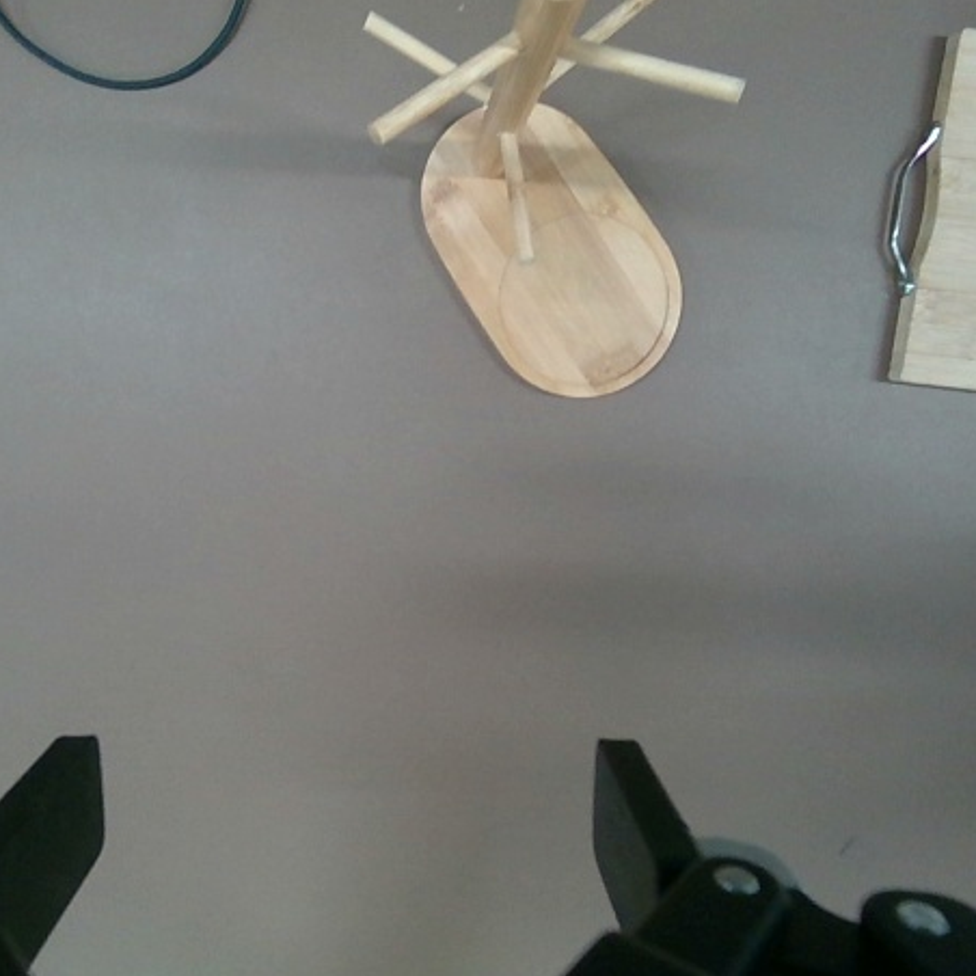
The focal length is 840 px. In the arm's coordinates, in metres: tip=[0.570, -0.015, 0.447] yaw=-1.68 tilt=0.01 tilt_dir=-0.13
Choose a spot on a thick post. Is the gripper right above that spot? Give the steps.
Thick post: pixel (525, 74)
Going straight down, the gripper lands at: (387, 507)
Error right in the image ~ 0.071 m
Error up in the image ~ 0.224 m
Image right, in the arm's axes = (cos(yaw), sin(yaw)) = (cos(-1.68), sin(-1.68)) = (-0.109, -0.994)
Image up, in the arm's axes = (-sin(yaw), cos(yaw)) = (0.994, -0.109)
Move = error right * image right + error up * image up = 0.071 * (-0.109, -0.994) + 0.224 * (0.994, -0.109) = (0.215, -0.095) m
New position = tip + move = (0.570, -0.015) + (0.215, -0.095) = (0.785, -0.110) m
Distance to move = sqrt(0.215**2 + (-0.095)**2) = 0.235 m
Lined up (within 0.02 m)? 0.235 >= 0.02, so no
